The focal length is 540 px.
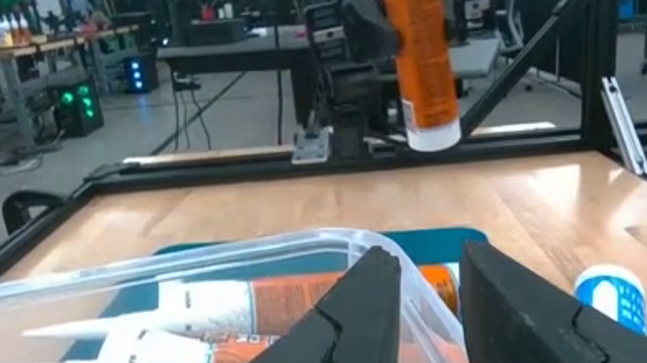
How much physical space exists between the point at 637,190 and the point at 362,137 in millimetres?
371

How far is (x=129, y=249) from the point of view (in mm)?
614

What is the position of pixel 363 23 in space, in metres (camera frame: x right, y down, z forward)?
(0.036, -0.138, 0.460)

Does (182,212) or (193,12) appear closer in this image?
(182,212)

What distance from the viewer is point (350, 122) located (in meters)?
0.763

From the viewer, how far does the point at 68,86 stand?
4.191 meters

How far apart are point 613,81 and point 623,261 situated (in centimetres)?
36.2

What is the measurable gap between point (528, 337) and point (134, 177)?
811 millimetres

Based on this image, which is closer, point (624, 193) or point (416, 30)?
point (416, 30)

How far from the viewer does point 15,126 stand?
407.8cm

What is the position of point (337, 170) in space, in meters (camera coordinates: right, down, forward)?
(0.023, -0.016, 0.787)

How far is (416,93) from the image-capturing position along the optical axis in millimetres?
449

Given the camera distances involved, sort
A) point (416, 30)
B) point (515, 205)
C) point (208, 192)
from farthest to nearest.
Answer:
point (208, 192) → point (515, 205) → point (416, 30)

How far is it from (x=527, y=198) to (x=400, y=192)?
0.532 feet

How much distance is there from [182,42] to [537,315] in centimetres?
136.4

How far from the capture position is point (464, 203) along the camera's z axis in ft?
2.120

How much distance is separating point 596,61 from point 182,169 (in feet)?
2.100

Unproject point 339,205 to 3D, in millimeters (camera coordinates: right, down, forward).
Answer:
(22, 30, 679)

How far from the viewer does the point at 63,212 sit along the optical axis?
0.709 metres

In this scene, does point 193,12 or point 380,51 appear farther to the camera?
point 193,12

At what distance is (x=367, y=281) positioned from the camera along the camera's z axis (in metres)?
0.085

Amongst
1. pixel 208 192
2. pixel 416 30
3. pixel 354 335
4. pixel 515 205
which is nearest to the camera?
pixel 354 335

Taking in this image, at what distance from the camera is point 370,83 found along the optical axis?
0.720 m
